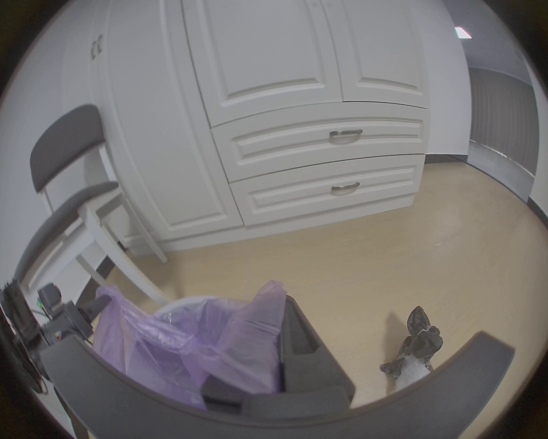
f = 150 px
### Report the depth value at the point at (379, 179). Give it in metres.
0.480

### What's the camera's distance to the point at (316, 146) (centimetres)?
41.8

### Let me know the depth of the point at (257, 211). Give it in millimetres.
545

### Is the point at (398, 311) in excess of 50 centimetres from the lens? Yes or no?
no

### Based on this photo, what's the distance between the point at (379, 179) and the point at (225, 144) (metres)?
0.559

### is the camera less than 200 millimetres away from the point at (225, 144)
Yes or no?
no

